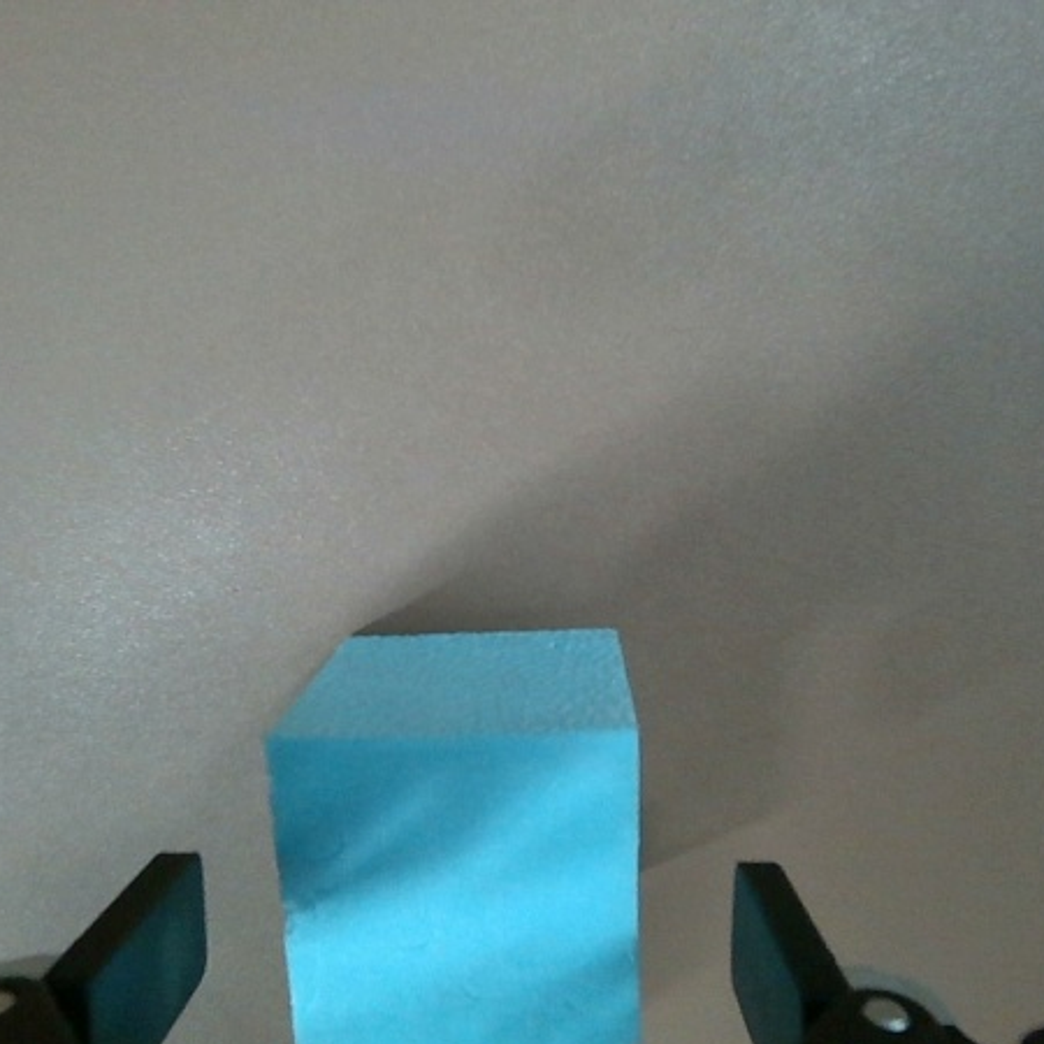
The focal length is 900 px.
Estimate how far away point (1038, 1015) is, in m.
0.210
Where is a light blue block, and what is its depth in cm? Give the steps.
Position in the image: (455, 771)
Endpoints: (280, 853), (637, 849)
Apparent size = sqrt((637 - 280)^2 + (853 - 849)^2) = 357 px
Real size ≈ 5.8 cm
Depth = focal length * real size / apparent size = 900 * 5.8 / 357 = 14.6 cm
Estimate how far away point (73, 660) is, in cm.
20.0
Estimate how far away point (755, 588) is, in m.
0.191
